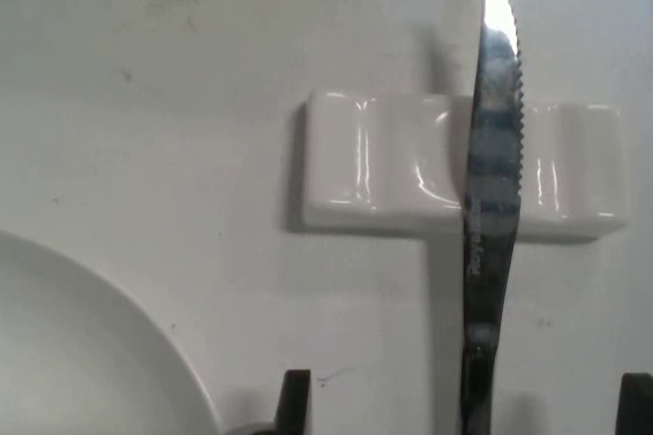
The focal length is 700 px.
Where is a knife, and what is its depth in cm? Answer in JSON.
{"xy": [490, 254], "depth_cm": 20.8}
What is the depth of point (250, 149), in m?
0.22
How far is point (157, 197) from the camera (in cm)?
21.7
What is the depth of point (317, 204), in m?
0.21
